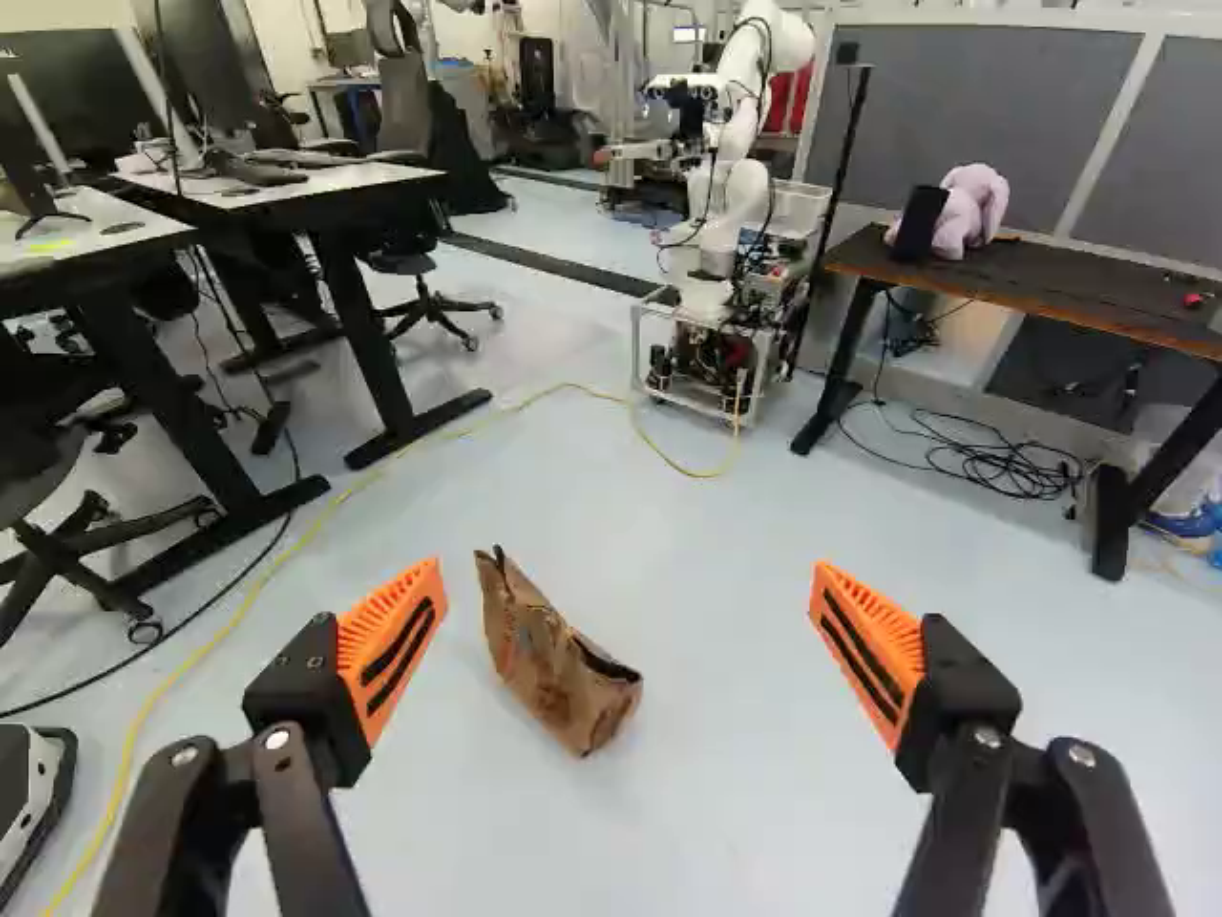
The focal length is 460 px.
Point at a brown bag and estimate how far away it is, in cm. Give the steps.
Pixel: (558, 673)
Endpoints: (483, 602), (619, 725)
Size in the image = √((619 - 483)² + (725 - 602)²) = 183 px
True size ≈ 33.8 cm
Depth = focal length × true size / size in the image = 460 × 33.8 / 183 = 85.0 cm
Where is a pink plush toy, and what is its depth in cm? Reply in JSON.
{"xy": [974, 211], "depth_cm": 122.0}
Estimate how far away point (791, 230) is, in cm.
156.8
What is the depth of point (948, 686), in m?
0.113
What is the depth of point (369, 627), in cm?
13.6
